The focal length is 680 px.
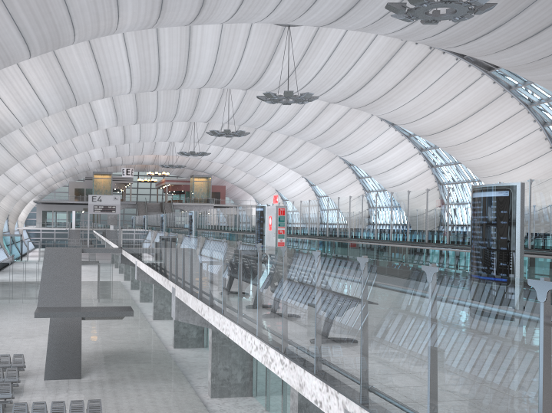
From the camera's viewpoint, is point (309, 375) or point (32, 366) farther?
point (32, 366)

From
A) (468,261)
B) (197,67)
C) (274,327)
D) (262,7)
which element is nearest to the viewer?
(274,327)

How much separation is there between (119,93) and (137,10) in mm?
20140

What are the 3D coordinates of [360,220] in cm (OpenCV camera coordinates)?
(253, 42, 2061)

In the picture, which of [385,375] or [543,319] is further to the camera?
[385,375]

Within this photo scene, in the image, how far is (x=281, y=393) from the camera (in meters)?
21.6

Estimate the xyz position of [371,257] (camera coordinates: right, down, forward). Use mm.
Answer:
(2229, 1193, 16131)

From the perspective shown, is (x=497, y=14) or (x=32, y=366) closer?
(x=32, y=366)

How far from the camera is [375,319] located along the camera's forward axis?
466 cm

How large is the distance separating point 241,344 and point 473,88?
150 ft

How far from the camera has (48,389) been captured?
81.0 feet

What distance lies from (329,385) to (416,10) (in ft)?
72.9

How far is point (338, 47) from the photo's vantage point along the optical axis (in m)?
47.3

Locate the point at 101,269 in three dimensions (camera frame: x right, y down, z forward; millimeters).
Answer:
(-13486, 4871, 51964)

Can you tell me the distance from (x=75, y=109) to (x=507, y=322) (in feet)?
203

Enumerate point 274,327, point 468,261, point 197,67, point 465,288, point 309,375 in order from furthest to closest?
point 197,67 > point 468,261 > point 274,327 > point 309,375 > point 465,288

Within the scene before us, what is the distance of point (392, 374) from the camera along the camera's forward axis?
439 centimetres

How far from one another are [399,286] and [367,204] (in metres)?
15.9

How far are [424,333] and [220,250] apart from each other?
5934 millimetres

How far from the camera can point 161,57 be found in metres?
45.4

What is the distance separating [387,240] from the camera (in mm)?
18134

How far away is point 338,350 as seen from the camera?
17.3 feet

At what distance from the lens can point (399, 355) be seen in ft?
14.1
